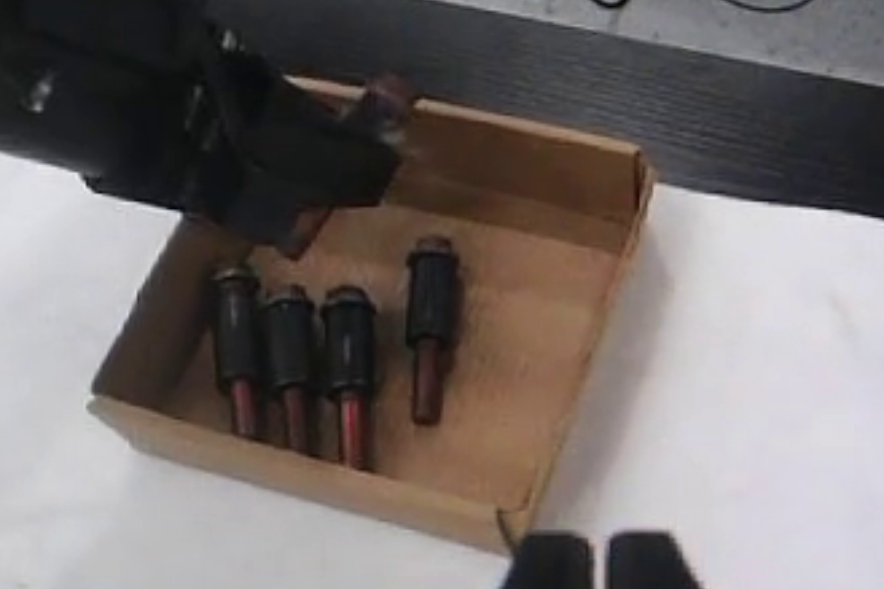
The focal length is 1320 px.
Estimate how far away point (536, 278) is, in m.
0.511
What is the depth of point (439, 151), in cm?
52.7
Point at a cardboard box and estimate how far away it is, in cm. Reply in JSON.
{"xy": [538, 203], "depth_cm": 52.8}
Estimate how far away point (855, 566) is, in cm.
44.0
